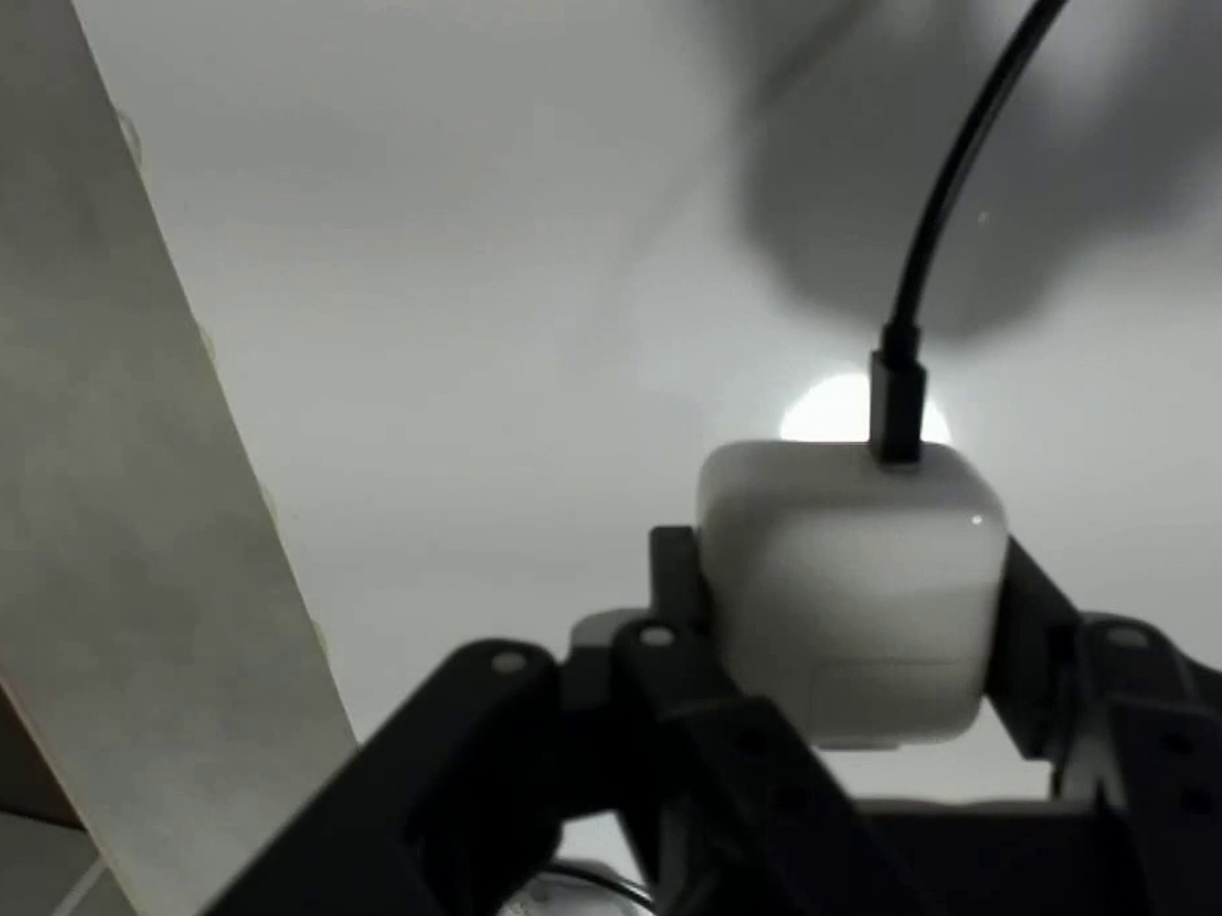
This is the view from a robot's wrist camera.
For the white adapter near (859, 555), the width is 0.042 metres.
